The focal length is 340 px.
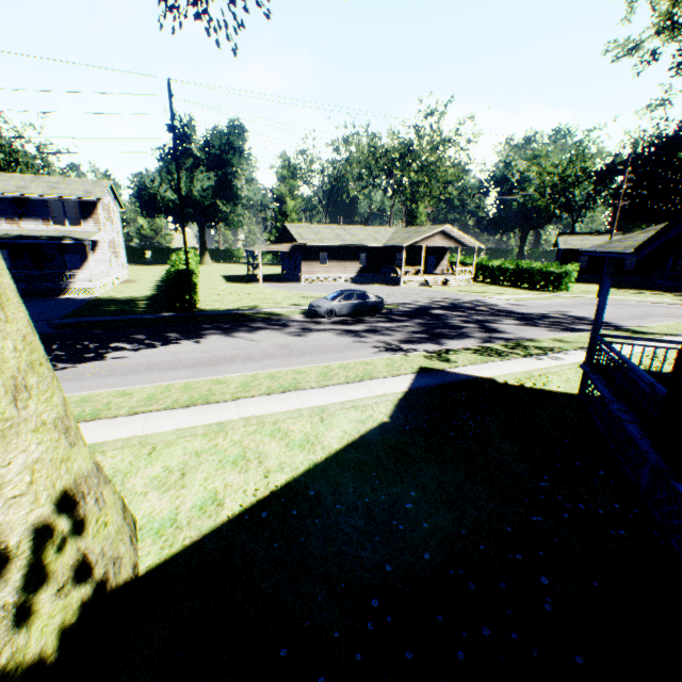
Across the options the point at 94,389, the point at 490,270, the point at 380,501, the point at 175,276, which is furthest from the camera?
the point at 490,270

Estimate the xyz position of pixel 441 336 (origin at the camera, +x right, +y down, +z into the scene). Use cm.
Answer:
(523, -25, 1772)

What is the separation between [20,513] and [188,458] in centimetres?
429

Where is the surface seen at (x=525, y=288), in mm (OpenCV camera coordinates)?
(21179, -6042, 39062)

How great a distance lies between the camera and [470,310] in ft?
81.2

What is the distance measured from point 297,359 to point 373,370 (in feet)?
10.6

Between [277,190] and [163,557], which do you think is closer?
[163,557]

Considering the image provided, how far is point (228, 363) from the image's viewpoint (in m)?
13.1

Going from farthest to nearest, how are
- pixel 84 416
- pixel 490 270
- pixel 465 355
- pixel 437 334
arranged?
pixel 490 270, pixel 437 334, pixel 465 355, pixel 84 416

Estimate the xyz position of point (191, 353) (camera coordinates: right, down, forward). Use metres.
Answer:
(-6.26, 0.51, 14.26)

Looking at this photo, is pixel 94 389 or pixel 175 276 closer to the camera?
pixel 94 389

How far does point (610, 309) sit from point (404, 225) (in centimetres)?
5488

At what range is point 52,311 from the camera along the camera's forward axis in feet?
71.5

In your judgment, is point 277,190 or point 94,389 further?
point 277,190

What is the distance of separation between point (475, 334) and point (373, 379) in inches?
363

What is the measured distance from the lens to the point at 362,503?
619cm

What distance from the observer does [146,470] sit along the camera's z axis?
6.96m

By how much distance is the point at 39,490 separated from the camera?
11.1ft

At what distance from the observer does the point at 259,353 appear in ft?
47.4

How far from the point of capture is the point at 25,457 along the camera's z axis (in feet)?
10.7

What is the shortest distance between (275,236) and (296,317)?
50410mm

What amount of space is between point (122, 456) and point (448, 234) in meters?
38.5

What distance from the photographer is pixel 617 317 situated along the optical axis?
77.4 feet
